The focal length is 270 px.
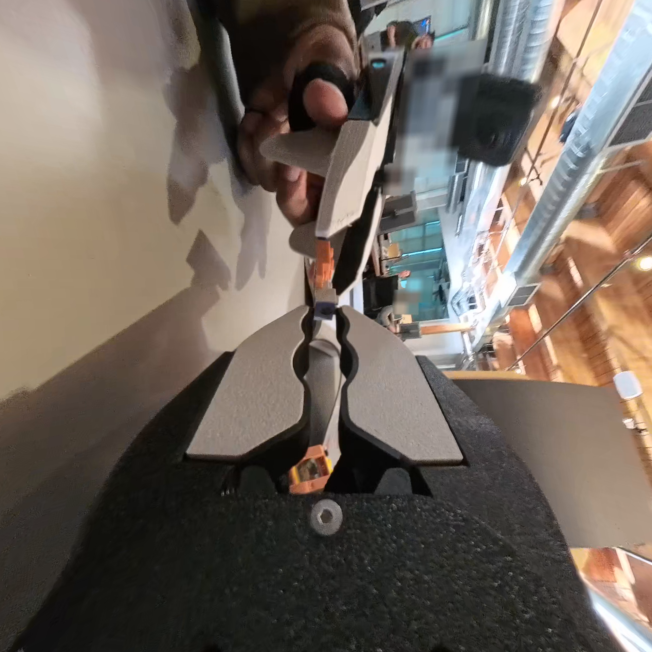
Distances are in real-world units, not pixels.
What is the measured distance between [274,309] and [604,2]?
5065mm

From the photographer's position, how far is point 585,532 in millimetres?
482

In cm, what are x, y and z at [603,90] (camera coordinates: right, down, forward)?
(210.8, -178.6, 207.7)

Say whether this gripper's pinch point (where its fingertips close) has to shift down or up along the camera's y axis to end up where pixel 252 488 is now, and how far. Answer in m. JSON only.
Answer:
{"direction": "down", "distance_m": 0.042}

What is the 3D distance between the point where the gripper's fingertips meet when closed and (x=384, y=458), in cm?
8.9

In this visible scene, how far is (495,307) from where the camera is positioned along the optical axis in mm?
4966

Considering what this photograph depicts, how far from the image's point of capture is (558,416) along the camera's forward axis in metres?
0.571

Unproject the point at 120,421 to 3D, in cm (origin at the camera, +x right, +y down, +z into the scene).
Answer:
(-7.9, 3.7, 10.5)

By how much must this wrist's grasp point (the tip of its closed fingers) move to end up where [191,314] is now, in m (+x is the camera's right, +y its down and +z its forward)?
(-0.071, 0.002, 0.001)

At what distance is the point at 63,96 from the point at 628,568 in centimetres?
540.7

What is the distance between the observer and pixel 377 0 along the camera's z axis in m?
2.668

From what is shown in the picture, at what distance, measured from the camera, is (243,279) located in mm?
199

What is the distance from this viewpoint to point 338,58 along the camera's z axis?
0.539ft

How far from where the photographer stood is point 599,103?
6.997 feet

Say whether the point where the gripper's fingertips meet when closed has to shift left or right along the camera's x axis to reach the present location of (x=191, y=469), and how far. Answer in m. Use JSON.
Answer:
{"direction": "left", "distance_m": 0.030}

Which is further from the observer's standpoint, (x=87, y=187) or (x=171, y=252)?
(x=171, y=252)

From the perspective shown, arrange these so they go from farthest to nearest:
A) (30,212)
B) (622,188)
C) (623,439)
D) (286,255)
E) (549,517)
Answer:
(622,188)
(623,439)
(286,255)
(30,212)
(549,517)

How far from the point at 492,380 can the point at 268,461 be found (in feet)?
2.126

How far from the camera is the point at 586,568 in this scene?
12.737 feet

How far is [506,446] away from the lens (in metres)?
0.068

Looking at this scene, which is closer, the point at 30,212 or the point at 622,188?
the point at 30,212

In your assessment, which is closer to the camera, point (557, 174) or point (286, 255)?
point (286, 255)

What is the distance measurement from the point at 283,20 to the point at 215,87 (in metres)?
0.059

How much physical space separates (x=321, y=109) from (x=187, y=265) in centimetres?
10.6

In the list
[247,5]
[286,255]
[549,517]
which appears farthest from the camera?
[286,255]

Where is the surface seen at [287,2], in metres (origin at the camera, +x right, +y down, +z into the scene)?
(-0.023, -0.193, 0.163)

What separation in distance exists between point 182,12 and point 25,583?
0.274 metres
